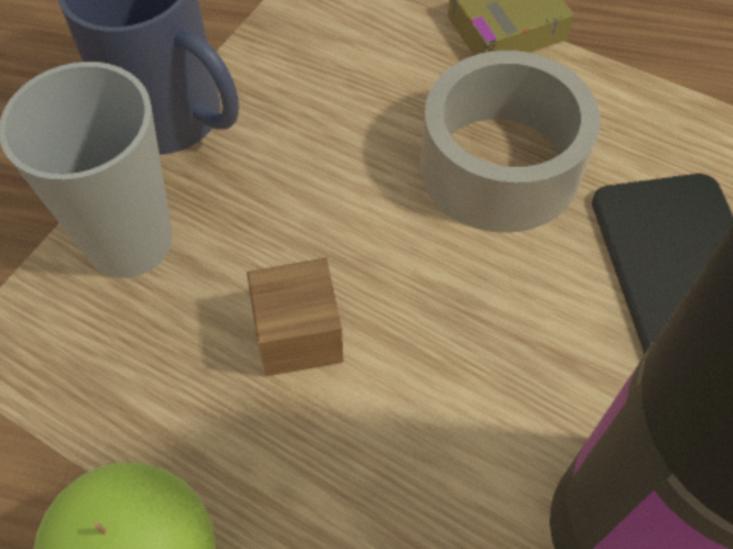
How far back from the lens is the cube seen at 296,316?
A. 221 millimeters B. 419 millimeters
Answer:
B. 419 millimeters
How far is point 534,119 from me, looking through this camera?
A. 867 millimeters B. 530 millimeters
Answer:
B. 530 millimeters
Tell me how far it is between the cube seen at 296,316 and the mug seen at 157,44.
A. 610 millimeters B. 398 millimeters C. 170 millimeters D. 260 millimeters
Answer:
C. 170 millimeters
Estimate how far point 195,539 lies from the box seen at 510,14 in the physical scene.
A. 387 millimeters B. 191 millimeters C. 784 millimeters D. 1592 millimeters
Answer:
A. 387 millimeters
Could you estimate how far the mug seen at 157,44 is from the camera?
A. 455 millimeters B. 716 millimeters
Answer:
A. 455 millimeters
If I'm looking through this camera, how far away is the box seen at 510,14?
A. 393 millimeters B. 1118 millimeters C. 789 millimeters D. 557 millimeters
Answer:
D. 557 millimeters
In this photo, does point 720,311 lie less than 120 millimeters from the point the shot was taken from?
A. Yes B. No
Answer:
B. No
